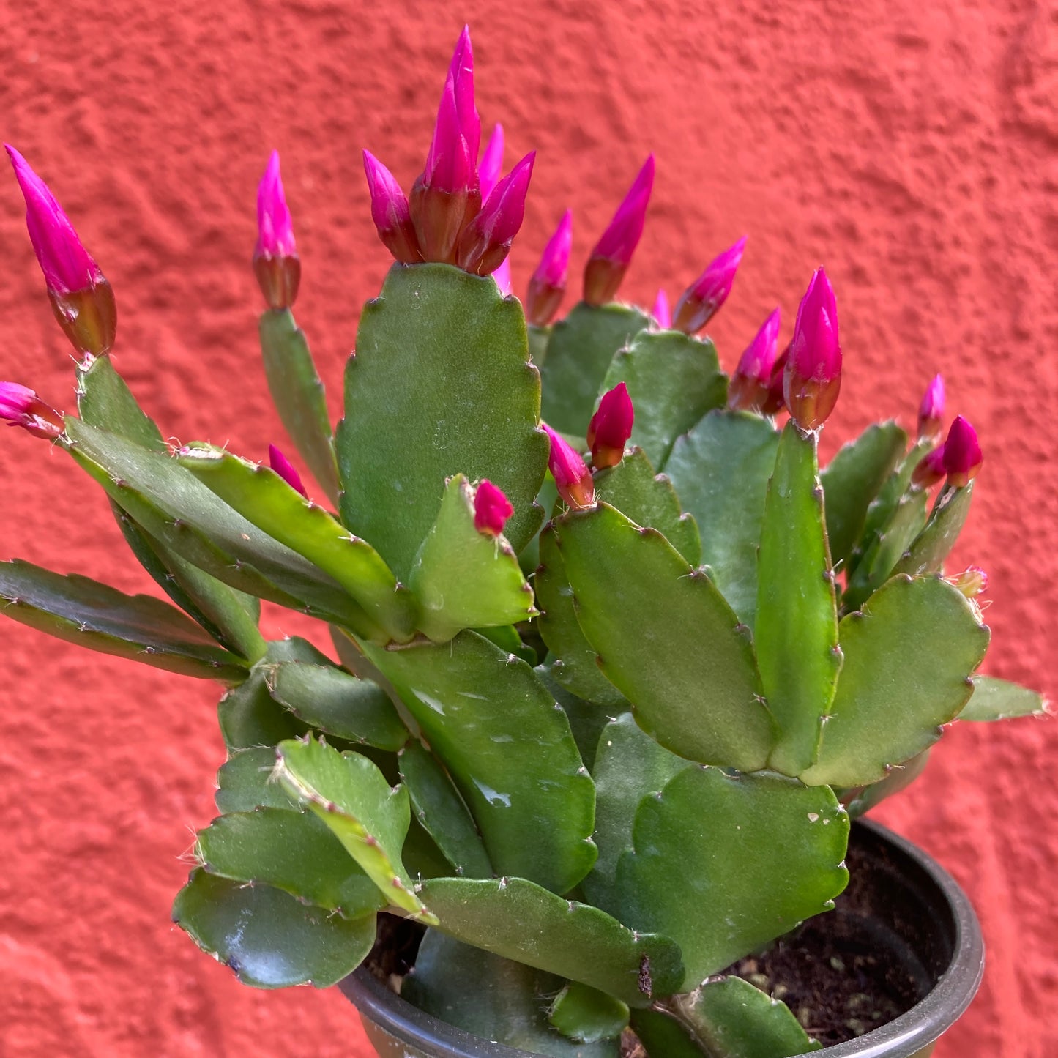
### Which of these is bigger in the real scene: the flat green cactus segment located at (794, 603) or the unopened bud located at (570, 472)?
the flat green cactus segment

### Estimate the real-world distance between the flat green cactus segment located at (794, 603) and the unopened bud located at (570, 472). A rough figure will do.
41mm

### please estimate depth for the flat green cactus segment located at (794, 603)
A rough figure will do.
249mm

